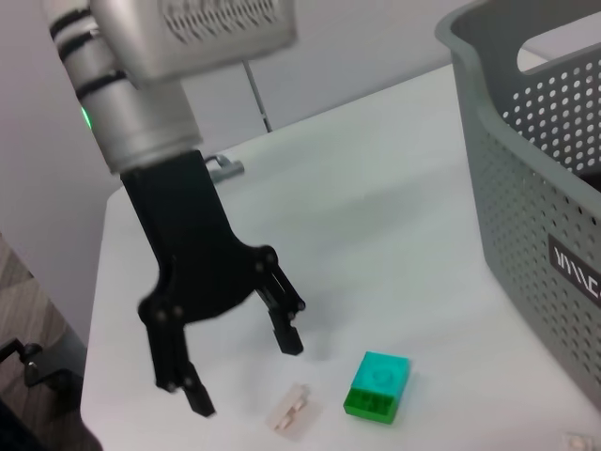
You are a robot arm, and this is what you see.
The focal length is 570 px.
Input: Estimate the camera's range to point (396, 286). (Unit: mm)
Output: 475 millimetres
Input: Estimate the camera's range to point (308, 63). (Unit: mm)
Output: 760 millimetres
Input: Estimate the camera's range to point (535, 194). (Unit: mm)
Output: 308 millimetres
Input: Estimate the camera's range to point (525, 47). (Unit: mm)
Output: 774 millimetres
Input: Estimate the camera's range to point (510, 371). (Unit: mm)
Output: 381 millimetres
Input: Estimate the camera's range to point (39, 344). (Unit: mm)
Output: 1992 millimetres
